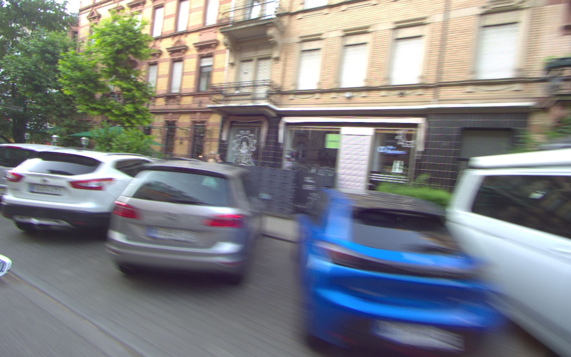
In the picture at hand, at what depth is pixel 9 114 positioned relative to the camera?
18.6 meters

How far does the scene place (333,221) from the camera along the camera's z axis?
2.84m

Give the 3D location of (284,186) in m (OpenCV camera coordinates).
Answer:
(-0.06, 0.02, 9.50)

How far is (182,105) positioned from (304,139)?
7781 mm

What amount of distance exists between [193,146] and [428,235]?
16.2 metres

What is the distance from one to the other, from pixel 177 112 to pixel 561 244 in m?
18.0

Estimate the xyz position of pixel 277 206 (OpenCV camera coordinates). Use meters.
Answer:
(-0.32, 0.64, 9.52)

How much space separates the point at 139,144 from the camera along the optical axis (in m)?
13.0

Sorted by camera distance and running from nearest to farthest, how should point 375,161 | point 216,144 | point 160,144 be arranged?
point 375,161 → point 216,144 → point 160,144

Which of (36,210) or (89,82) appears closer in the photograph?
(36,210)

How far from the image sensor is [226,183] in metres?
3.75

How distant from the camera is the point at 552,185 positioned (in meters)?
3.03

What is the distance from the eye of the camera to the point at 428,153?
10622 millimetres

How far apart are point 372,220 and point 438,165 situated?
905 cm

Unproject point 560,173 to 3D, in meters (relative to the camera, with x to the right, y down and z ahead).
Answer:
(2.81, -0.12, 3.00)

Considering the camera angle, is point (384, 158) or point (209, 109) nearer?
point (384, 158)

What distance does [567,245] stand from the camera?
2.66m

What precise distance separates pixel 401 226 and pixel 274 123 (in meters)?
11.8

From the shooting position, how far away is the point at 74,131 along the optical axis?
17.9 meters

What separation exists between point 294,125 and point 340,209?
11.0 metres

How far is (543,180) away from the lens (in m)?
3.18

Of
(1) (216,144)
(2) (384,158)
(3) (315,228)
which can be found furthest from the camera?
(1) (216,144)

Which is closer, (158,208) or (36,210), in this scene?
(158,208)
